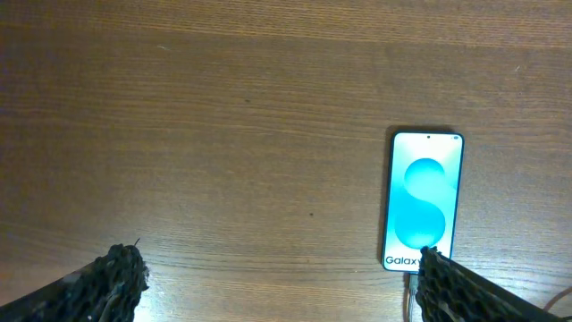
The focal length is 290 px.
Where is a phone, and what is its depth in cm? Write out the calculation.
Location: (425, 160)
Edges: (415, 271), (428, 133)
Apparent size = √((428 - 415)² + (271 - 133)²) = 139 px
Physical size ≈ 15.7 cm
Depth = focal length × physical size / apparent size = 290 × 15.7 / 139 = 32.8 cm
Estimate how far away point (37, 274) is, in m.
0.354
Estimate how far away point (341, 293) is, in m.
0.344
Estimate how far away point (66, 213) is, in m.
0.343
